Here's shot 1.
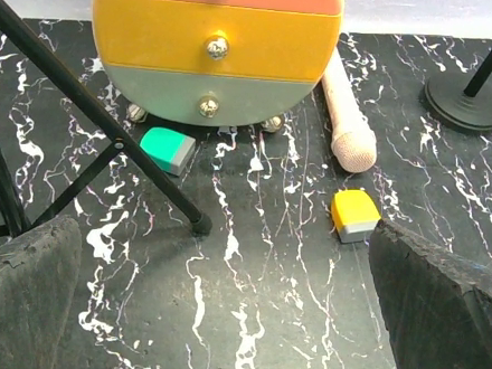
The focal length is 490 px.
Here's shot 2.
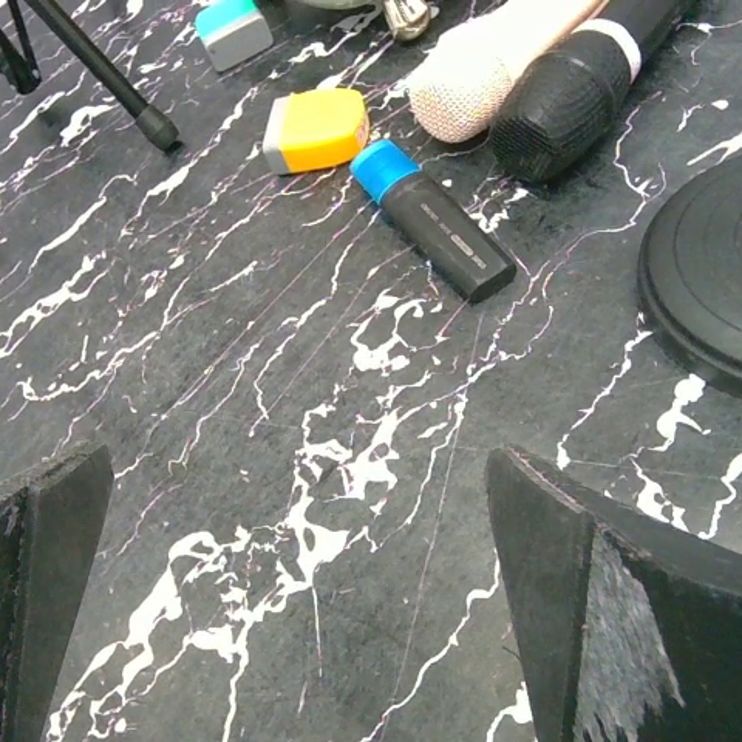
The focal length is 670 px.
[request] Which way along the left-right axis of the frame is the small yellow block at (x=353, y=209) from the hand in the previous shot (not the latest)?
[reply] right
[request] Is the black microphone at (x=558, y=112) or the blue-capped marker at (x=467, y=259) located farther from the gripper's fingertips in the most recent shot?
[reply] the black microphone
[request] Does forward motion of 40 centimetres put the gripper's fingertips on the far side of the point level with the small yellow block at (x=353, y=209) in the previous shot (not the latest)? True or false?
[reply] true
